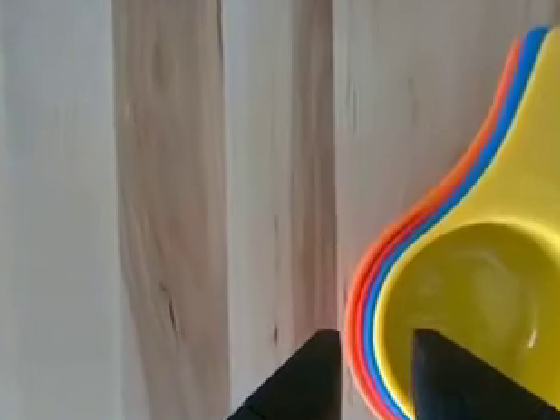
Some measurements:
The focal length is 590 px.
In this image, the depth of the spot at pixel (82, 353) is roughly 24 cm.
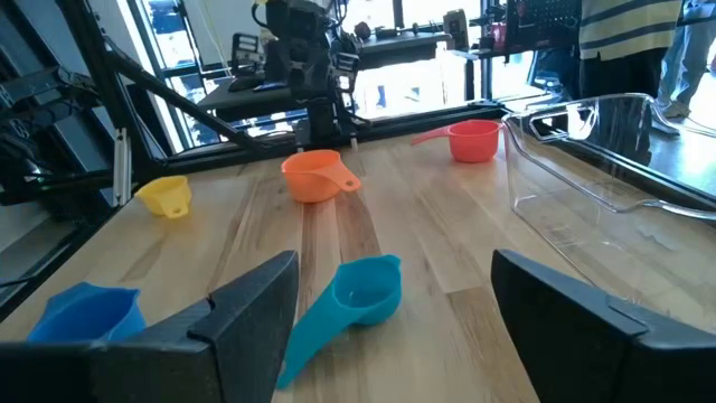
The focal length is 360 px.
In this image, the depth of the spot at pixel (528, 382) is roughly 24 cm.
